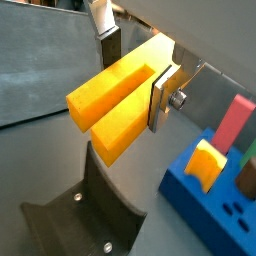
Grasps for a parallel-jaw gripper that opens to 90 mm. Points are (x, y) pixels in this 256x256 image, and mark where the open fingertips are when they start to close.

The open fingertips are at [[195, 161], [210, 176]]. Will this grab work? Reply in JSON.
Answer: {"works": false, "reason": "too_narrow"}

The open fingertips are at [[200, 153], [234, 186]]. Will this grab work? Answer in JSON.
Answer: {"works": false, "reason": "slips"}

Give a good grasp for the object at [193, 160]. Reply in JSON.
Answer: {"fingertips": [[184, 148], [225, 191]]}

